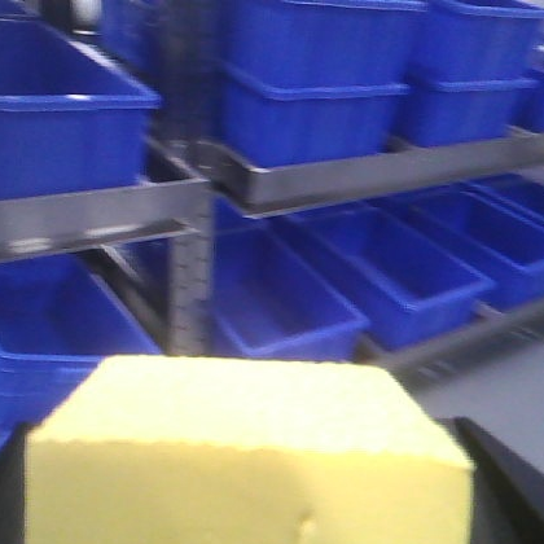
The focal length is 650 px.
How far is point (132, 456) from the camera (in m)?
0.079
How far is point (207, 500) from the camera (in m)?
0.080
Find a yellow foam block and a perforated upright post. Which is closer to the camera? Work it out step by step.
Yellow foam block: at (249, 507), depth ~ 8.0 cm
Perforated upright post: at (184, 259), depth ~ 120.6 cm
Compare the depths: 8.0 < 120.6
Closer: yellow foam block
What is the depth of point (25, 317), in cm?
158.6
